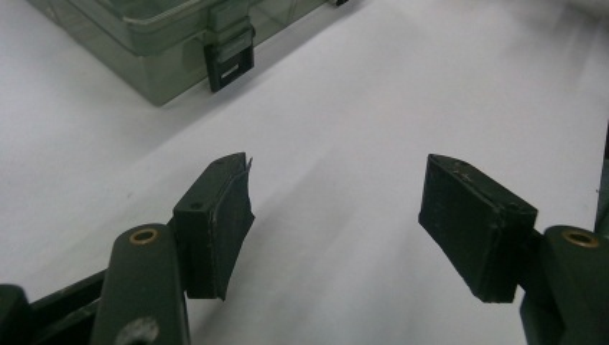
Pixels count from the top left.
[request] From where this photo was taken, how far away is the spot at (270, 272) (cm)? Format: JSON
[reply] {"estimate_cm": 12.2}
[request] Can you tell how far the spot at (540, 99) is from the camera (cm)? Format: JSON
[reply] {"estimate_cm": 22.6}
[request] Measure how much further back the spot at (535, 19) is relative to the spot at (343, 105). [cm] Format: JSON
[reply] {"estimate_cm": 11.1}
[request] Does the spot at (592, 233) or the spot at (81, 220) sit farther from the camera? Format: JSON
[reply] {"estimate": "spot at (81, 220)"}
